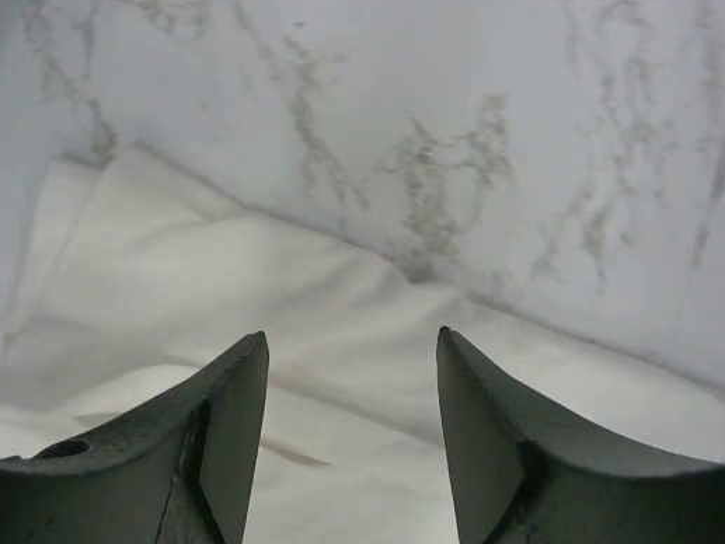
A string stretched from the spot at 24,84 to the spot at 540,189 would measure 10.2 in.
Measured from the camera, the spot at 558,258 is 12.2 in away.
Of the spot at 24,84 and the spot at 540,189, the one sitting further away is the spot at 540,189.
